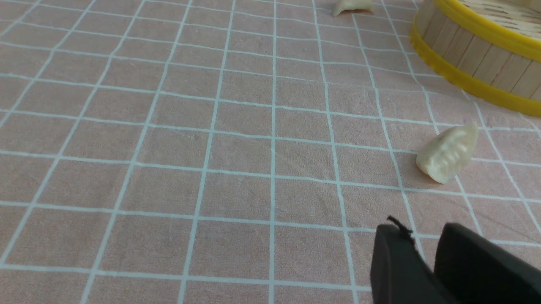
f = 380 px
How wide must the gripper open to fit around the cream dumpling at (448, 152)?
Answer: Roughly 3.2 centimetres.
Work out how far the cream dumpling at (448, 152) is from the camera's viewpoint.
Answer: The cream dumpling at (448, 152) sits about 30.4 centimetres away.
